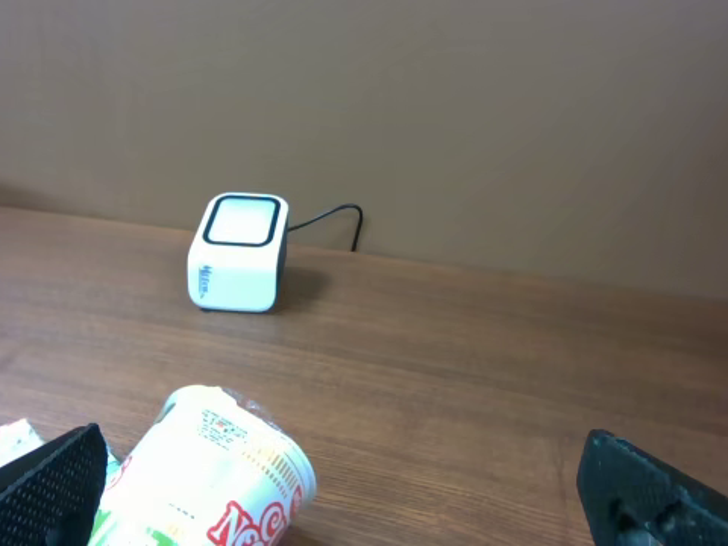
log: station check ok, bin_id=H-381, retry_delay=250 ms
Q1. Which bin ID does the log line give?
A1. The log line gives the bin ID as H-381.

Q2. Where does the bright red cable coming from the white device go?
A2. The cable is black, not red, and it runs from the device toward the back edge of the table by the wall.

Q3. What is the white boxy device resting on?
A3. It is resting on a brown wooden surface, near the wall behind it.

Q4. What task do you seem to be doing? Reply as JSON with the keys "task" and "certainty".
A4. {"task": "possibly scanning a packaged item with the white boxy device on the table", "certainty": "low"}

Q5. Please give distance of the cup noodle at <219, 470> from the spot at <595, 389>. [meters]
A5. 0.331

